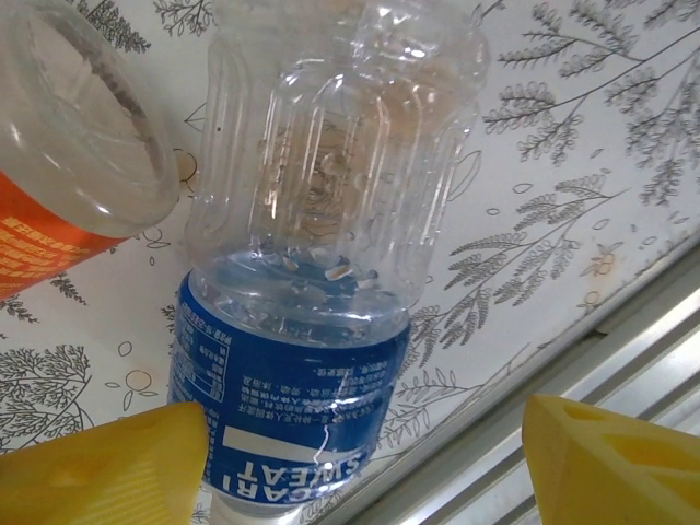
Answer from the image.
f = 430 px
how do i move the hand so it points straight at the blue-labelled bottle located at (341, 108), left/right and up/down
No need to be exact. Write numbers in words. One centimetre to the left, then six centimetres up
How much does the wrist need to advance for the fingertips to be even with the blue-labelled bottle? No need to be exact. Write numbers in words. Seven centimetres
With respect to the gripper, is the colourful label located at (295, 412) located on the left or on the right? Left
